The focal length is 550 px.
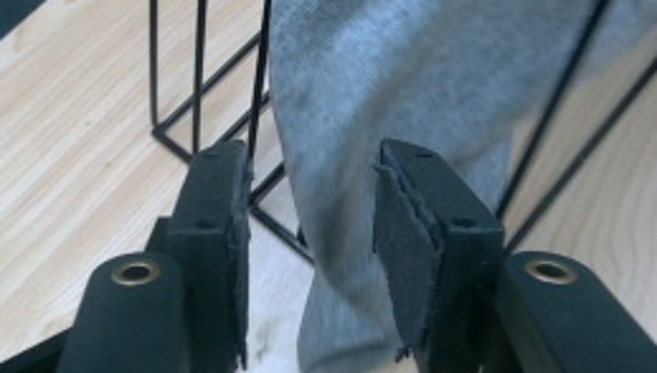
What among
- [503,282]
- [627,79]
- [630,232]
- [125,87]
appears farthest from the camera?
[125,87]

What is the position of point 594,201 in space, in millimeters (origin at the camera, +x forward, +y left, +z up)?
(219, -100, -6)

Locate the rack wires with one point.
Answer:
(201,16)

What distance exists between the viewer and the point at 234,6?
0.300 metres

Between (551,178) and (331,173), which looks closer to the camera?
(331,173)

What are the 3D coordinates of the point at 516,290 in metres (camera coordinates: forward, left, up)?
(0.074, -0.024, -0.014)

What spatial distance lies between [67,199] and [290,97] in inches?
6.17

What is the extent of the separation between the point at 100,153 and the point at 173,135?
1.49 inches

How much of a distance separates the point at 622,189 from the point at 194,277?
0.193 metres

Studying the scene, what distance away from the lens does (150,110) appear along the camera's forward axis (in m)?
0.261

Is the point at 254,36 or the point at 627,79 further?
the point at 254,36

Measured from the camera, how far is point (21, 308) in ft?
0.737

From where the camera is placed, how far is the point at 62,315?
0.221 m

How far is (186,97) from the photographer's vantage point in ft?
0.897

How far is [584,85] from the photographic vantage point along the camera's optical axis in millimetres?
245

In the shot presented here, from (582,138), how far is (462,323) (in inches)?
6.83

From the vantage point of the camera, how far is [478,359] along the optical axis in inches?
3.37

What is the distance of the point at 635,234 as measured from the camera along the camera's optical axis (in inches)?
8.30
